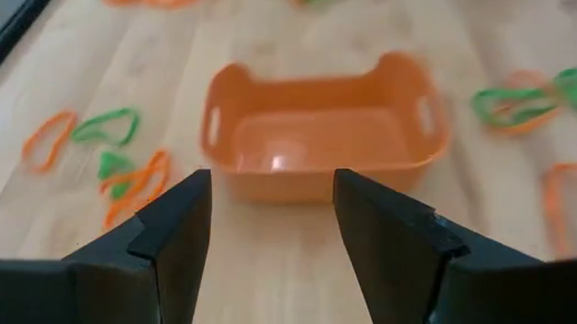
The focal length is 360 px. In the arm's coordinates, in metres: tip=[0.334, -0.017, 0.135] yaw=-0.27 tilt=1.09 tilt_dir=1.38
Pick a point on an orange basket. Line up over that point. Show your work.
Orange basket: at (327, 142)
Spot straight below the gripper: (292, 319)
Offset right in the picture ≈ 0.040 m
Offset up in the picture ≈ 0.126 m
Picture right, in the arm's axes = (cos(yaw), sin(yaw)) = (cos(-0.27), sin(-0.27)) = (0.964, -0.267)
Picture up, in the arm's axes = (-sin(yaw), cos(yaw)) = (0.267, 0.964)
Move = offset right × picture right + offset up × picture up = 0.040 × (0.964, -0.267) + 0.126 × (0.267, 0.964) = (0.072, 0.111) m
Target = tip + move = (0.334, -0.017) + (0.072, 0.111) = (0.406, 0.094) m
Length of the move = √(0.072² + 0.111²) = 0.132 m
Lined up already (within 0.02 m)? 0.132 ≥ 0.02, so no
